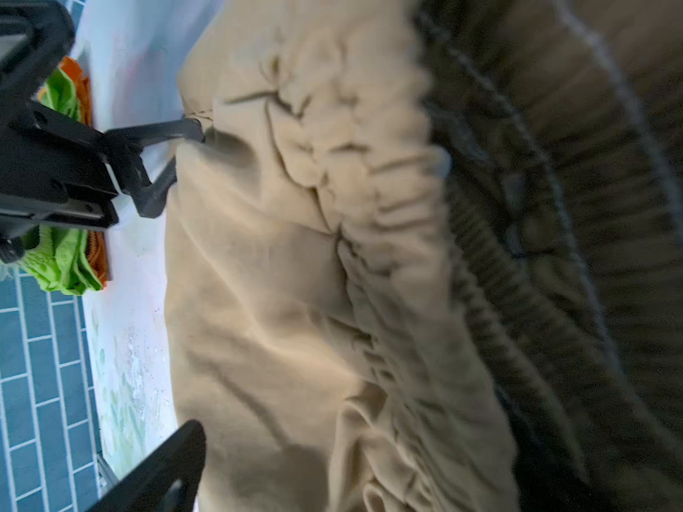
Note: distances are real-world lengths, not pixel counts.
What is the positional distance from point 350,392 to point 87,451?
2.735 ft

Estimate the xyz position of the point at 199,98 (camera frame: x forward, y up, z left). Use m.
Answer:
(0.187, 0.094, 0.091)

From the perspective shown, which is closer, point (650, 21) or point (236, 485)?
point (650, 21)

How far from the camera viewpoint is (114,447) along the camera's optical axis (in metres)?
0.524

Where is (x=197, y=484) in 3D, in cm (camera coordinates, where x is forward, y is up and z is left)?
(8.7, -6.6, 4.5)

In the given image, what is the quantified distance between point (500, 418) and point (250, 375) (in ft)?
0.389

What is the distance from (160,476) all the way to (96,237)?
0.496m

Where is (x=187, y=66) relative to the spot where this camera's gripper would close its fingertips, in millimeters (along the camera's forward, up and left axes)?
(94, 166, 97)

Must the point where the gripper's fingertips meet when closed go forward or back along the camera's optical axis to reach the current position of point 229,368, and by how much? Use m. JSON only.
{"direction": "forward", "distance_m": 0.062}

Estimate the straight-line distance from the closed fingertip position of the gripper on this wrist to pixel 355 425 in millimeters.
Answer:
19

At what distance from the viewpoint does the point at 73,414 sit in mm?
611

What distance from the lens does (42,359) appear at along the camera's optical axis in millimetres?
586

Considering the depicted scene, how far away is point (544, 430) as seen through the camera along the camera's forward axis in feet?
0.242

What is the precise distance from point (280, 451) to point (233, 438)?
3.0 cm

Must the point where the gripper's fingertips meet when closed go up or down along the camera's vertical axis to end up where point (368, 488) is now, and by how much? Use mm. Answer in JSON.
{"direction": "down", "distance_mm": 29}

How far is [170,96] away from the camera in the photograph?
25.7cm

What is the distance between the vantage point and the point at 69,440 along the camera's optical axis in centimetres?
60.0

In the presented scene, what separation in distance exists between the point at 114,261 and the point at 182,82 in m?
0.339

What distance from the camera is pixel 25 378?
566mm

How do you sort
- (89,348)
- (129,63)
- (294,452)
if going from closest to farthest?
(294,452)
(129,63)
(89,348)

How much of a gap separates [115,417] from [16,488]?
277mm

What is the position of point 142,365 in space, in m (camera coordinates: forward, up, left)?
(0.370, -0.134, 0.259)

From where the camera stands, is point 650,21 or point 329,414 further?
point 329,414

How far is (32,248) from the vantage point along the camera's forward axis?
1.225 ft

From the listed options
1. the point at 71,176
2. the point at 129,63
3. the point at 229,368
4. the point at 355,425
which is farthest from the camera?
the point at 129,63

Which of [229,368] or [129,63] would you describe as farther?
[129,63]

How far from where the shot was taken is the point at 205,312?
0.170 m
